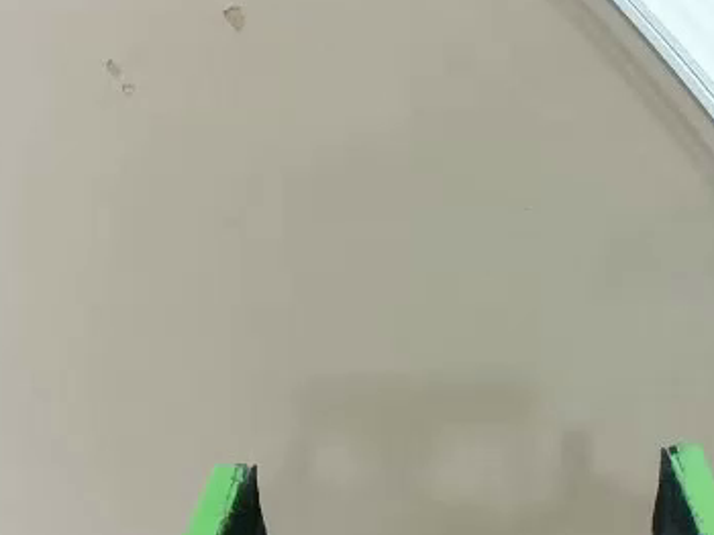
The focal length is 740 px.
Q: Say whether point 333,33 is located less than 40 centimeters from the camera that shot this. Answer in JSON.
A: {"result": true}
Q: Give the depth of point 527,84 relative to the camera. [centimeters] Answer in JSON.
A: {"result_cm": 25.4}
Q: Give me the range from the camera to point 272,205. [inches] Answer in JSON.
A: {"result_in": 10.7}
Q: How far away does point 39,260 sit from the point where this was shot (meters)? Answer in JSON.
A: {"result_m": 0.295}
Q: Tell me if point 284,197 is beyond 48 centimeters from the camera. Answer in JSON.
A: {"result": false}
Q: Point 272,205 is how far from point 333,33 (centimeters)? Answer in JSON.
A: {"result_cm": 7.0}
